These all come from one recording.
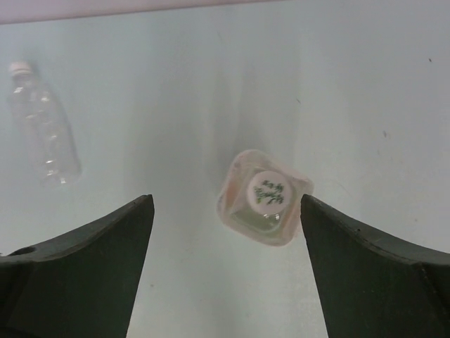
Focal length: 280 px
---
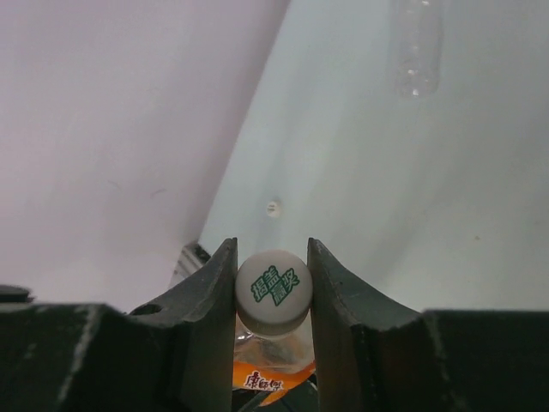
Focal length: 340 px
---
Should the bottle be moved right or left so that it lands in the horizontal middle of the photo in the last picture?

left

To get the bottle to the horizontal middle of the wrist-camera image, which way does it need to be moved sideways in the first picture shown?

right

